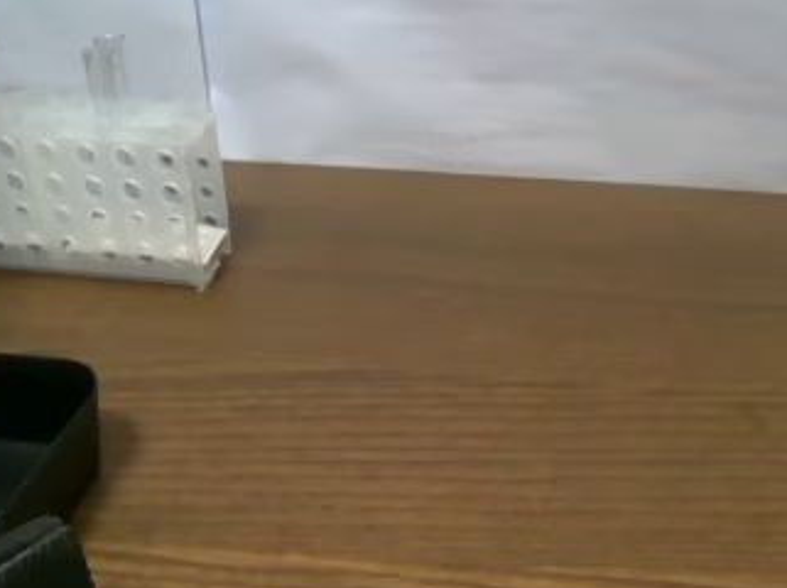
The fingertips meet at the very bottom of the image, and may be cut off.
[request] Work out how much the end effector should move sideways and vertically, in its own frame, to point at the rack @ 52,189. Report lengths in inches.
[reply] You'd move 9.4 in to the left and 2.7 in down.
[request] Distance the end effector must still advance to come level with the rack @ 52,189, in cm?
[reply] 34.6 cm.
